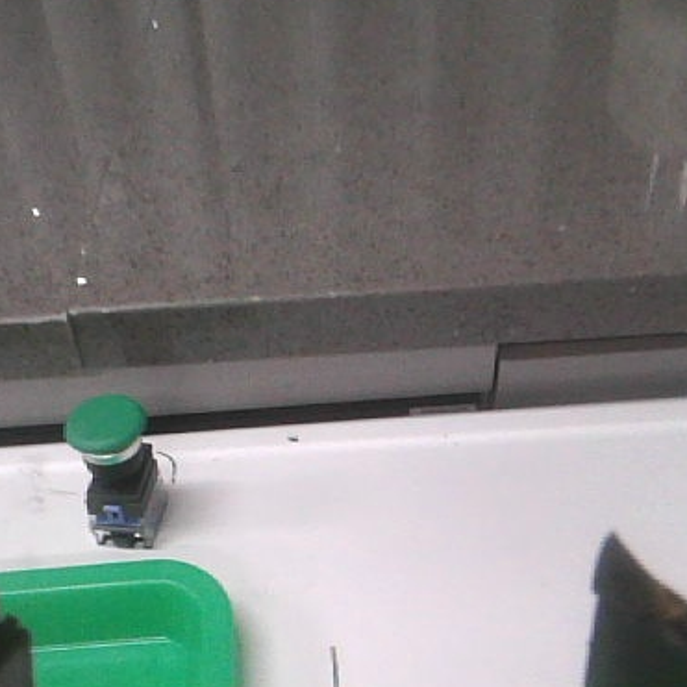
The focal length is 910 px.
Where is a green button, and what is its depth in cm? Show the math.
Pixel: (106, 424)
Edges: (65, 424), (145, 424)
Apparent size = 145 - 65 = 80 px
Physical size ≈ 3.7 cm
Distance from the camera = focal length × physical size / apparent size = 910 × 3.7 / 80 = 42.1 cm
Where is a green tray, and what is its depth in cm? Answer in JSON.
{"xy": [134, 639], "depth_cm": 41.6}
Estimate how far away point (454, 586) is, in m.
0.432
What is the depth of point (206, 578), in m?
0.405
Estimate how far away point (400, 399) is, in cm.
52.6
